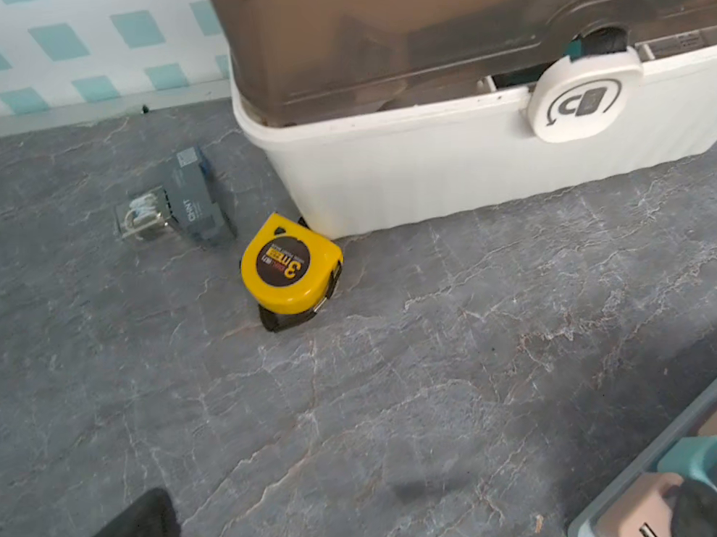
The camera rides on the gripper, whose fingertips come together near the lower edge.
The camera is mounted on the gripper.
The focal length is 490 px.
Operator: In this image, is the grey relay at (176, 200) less than 400 millimeters from the tips of the fingers? Write 1 for yes and 0 for no.
Robot: 1
Operator: Is the target, the yellow tape measure at (290, 267), left or right of where the fingers are?
Robot: left
Operator: After going 90 millimeters forward, am I still short of the yellow tape measure at (290, 267)? Write 1 for yes and 0 for no.
Robot: 1
